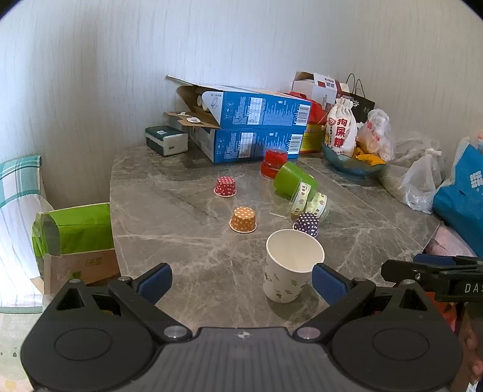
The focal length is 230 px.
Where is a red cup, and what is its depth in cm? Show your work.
Location: (225, 188)
Opposite edges: (225, 176), (225, 197)
Size in the image = 197 - 176 = 21 px
Real size: about 4.5 cm
Depth = focal length * real size / size in the image = 230 * 4.5 / 21 = 49.3 cm
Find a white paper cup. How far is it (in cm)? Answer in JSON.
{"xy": [294, 252], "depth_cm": 28.5}
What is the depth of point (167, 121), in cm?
71.5
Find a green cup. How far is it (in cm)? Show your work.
Location: (287, 180)
Opposite edges: (288, 196), (303, 171)
Size in the image = sqrt((303 - 288)^2 + (196 - 171)^2) = 29 px
Real size: about 6.6 cm
Depth = focal length * real size / size in the image = 230 * 6.6 / 29 = 52.3 cm
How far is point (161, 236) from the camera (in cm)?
36.1
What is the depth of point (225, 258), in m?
0.338
